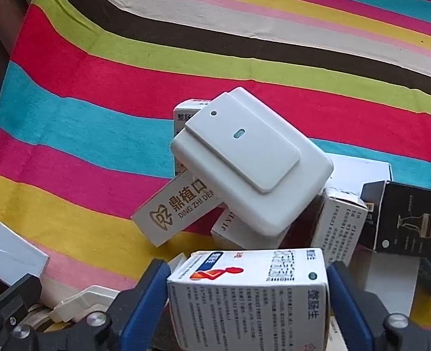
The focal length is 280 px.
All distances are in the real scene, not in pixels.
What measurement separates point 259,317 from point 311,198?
2.86 inches

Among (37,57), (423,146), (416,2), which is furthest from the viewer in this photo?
(416,2)

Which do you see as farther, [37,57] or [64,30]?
[64,30]

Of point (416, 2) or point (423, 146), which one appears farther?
point (416, 2)

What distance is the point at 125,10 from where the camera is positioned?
0.325m

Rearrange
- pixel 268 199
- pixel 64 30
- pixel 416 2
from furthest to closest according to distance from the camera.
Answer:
1. pixel 416 2
2. pixel 64 30
3. pixel 268 199

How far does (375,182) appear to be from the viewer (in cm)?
13.8

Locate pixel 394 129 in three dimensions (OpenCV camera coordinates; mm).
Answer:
(176, -48, 236)

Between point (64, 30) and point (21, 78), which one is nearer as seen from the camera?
point (21, 78)

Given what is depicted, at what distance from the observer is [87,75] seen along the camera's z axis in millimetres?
286

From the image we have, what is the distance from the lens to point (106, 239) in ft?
0.698

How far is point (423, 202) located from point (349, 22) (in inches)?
13.69

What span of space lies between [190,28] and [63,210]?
264 mm

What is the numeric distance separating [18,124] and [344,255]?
310 mm

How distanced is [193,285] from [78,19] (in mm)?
339

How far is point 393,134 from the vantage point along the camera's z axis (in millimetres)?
233

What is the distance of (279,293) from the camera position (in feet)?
0.317

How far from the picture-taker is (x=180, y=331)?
0.109 metres

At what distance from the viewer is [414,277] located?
0.407ft

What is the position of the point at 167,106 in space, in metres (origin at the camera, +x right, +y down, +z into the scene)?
(-0.049, -0.070, 0.278)

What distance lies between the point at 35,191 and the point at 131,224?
0.098 m

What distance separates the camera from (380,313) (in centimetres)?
6.9

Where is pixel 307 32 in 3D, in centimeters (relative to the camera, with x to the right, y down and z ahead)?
(11.9, -19.4, 33.0)
